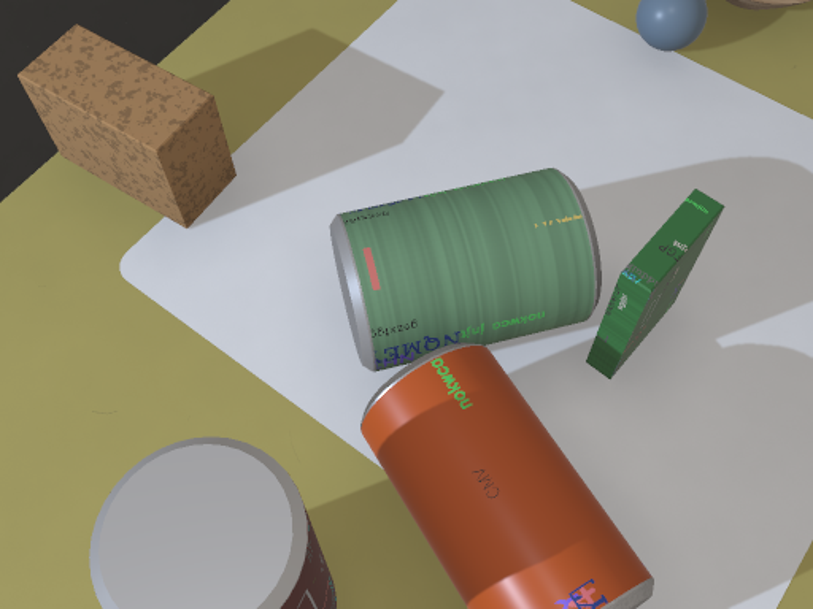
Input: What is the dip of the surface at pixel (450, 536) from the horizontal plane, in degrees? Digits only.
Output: 58
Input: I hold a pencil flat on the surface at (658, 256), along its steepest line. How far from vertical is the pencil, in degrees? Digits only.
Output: 90
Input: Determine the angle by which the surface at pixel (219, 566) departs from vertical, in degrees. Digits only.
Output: 90
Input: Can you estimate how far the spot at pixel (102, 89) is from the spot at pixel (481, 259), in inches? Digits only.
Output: 8.2
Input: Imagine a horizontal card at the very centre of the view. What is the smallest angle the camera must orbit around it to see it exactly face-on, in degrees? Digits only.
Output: 29
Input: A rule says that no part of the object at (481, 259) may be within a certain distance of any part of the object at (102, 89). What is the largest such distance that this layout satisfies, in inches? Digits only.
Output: 3.3
